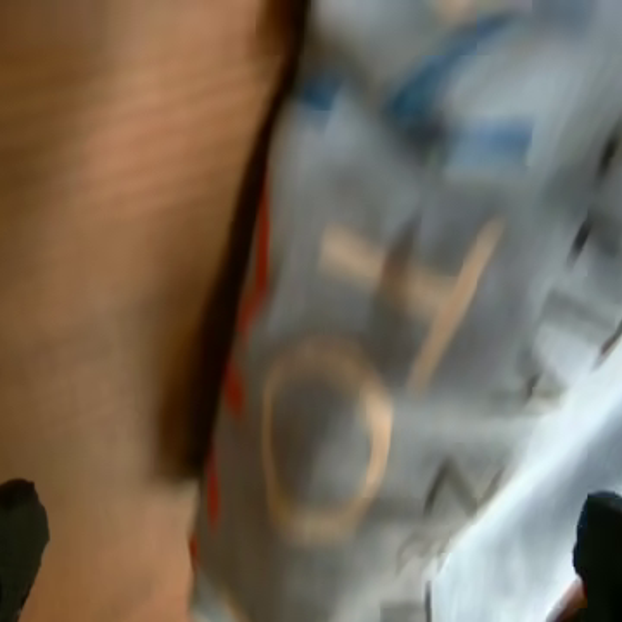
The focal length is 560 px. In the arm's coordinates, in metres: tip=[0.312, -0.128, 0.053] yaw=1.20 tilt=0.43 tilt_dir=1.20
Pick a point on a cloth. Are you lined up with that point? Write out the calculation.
Cloth: pixel (555, 275)
Spot straight below the gripper: (220, 365)
Offset right in the image ≈ 0.064 m
Offset up in the image ≈ 0.027 m
Image right, in the arm's axes = (cos(yaw), sin(yaw)) = (cos(1.20), sin(1.20)) = (0.362, 0.932)
Image up, in the arm's axes = (-sin(yaw), cos(yaw)) = (-0.932, 0.362)
Move = offset right × image right + offset up × image up = 0.064 × (0.362, 0.932) + 0.027 × (-0.932, 0.362) = (-0.002, 0.069) m
Goal = tip + move = (0.312, -0.128) + (-0.002, 0.069) = (0.310, -0.059) m
Distance to move = √((-0.002)² + 0.069²) = 0.069 m
Lined up (within 0.02 m)? 0.069 ≥ 0.02, so no
